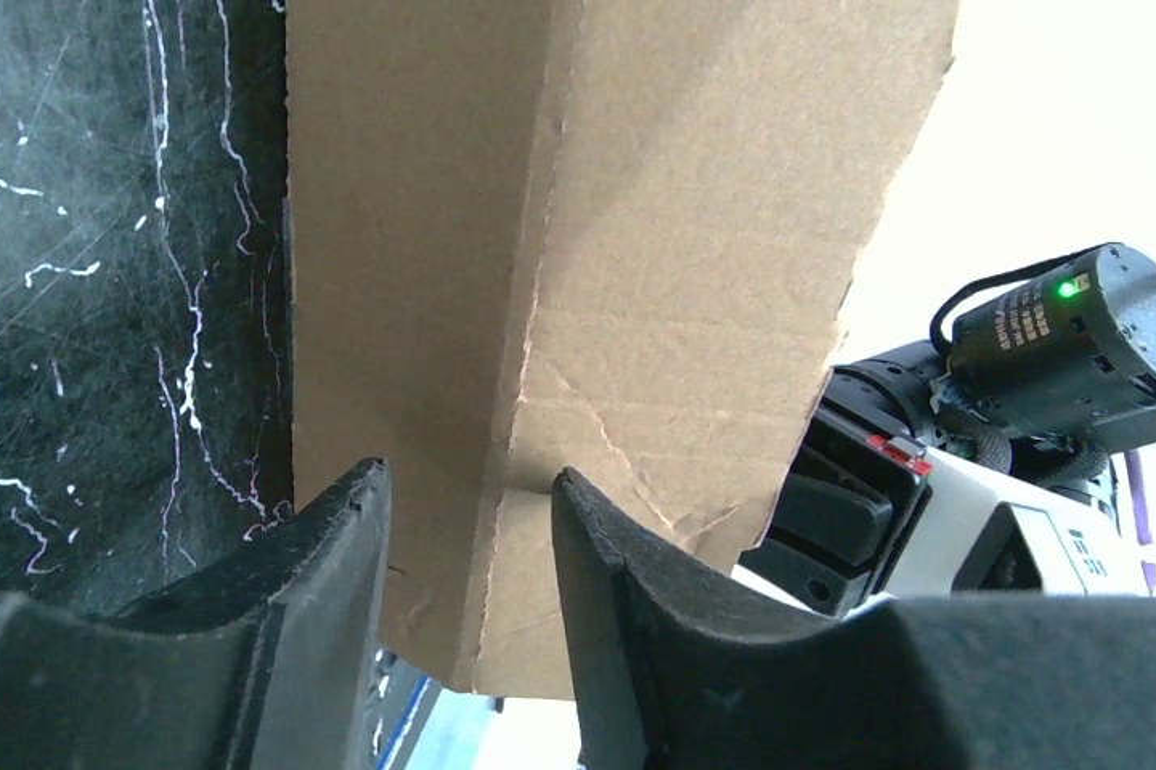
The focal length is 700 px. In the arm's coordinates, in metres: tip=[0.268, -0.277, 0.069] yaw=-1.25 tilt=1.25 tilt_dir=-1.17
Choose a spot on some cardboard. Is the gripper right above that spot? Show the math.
Cardboard: pixel (593, 172)
Spot straight below the gripper: (427, 463)
Error right in the picture ≈ 0.018 m
Error up in the picture ≈ 0.064 m
Picture right, in the arm's axes = (cos(yaw), sin(yaw)) = (cos(-1.25), sin(-1.25)) = (0.315, -0.949)
Picture up, in the arm's axes = (-sin(yaw), cos(yaw)) = (0.949, 0.315)
Move = error right × picture right + error up × picture up = 0.018 × (0.315, -0.949) + 0.064 × (0.949, 0.315) = (0.066, 0.003) m
Target = tip + move = (0.268, -0.277) + (0.066, 0.003) = (0.334, -0.274) m
Distance to move = √(0.066² + 0.003²) = 0.066 m
Lined up (within 0.02 m)? 0.066 ≥ 0.02, so no
